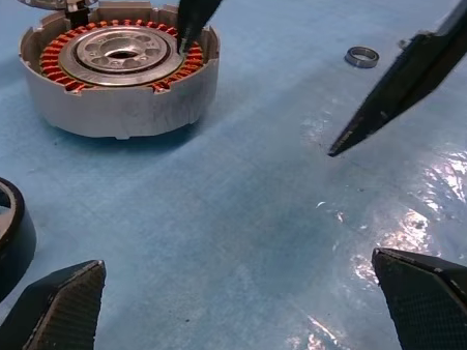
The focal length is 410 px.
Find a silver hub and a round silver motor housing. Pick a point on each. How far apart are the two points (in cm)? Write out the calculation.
Silver hub: pixel (122, 55), depth ≈ 17.5 cm
Round silver motor housing: pixel (122, 112), depth ≈ 15.2 cm
Offset in the image plane ≈ 3.1 cm
Depth offset = 17.5 - 15.2 = 2.3 cm
Straight-line distance = sqrt(offset in the image plane^2 + depth offset^2) = sqrt(3.1^2 + 2.3^2) = 3.9 cm
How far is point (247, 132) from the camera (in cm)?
19.6
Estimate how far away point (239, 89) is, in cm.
22.0
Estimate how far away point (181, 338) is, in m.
0.126
